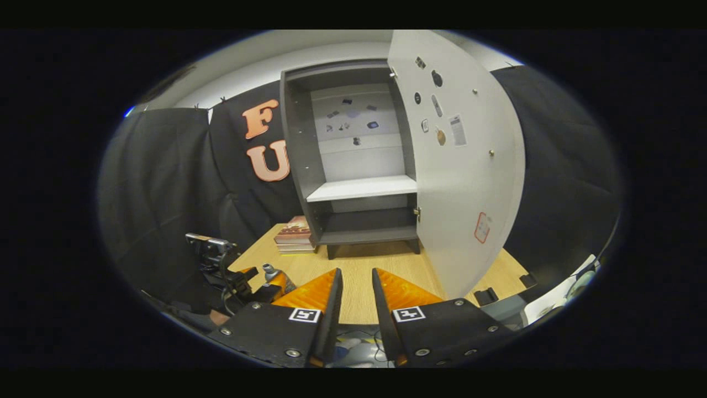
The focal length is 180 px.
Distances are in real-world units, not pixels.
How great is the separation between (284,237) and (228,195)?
23.51 inches

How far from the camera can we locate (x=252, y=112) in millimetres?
815

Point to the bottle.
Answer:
[269, 272]

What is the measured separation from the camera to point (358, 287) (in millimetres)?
540

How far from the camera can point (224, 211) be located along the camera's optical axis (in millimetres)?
947

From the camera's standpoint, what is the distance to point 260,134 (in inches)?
34.45

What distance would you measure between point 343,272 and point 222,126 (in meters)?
1.216

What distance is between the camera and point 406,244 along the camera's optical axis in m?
0.747

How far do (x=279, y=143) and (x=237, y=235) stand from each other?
0.762 meters

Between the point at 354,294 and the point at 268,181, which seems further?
the point at 268,181

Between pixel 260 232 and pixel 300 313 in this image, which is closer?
pixel 300 313

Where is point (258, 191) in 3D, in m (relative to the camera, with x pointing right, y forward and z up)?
(-0.600, 0.981, 0.084)

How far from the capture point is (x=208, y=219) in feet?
2.979

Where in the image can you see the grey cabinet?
(359, 166)

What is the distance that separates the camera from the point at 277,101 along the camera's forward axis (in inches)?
31.95

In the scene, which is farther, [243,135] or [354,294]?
[243,135]

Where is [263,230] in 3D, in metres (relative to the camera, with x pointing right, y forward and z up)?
(-0.610, 1.062, -0.204)

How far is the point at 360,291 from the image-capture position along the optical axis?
0.521m

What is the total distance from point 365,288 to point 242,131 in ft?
3.803
